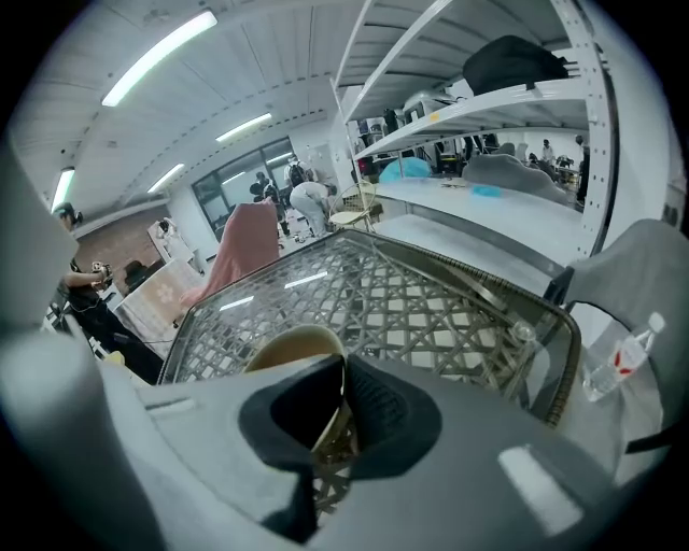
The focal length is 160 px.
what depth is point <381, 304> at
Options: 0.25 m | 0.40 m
0.25 m
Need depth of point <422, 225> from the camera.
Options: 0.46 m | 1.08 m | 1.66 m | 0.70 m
1.66 m
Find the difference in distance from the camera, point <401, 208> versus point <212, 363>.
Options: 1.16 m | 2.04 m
2.04 m
